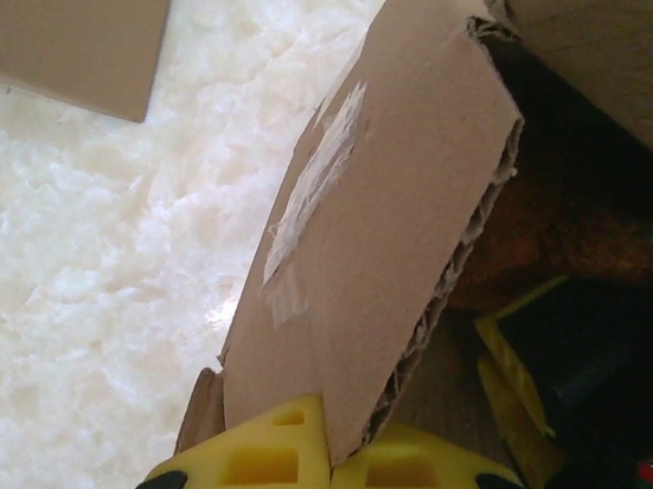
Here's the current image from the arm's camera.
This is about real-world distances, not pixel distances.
The Euclidean distance from the point at x=30, y=304 to the point at x=478, y=441 measures 36.2 cm.
A string stretched from the point at x=615, y=297 to the point at x=167, y=116 would measure 32.1 cm.
The point at x=30, y=304 is at a depth of 38.1 cm.
